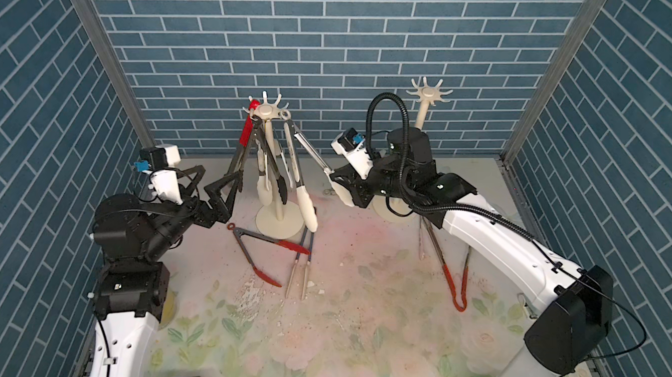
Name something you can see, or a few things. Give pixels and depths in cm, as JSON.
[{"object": "red tip grey tongs", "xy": [294, 247], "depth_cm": 100.2}]
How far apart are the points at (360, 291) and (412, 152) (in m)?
0.47
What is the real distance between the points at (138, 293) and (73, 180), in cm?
51.2
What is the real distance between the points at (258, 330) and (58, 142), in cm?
61.0
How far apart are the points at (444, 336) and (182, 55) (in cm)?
97.4
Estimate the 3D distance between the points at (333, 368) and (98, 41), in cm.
97.7
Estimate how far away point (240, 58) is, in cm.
99.6
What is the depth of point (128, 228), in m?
0.47
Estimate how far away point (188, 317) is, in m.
0.89
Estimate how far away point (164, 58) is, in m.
1.00
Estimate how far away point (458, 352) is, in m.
0.84
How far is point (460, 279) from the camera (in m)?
0.95
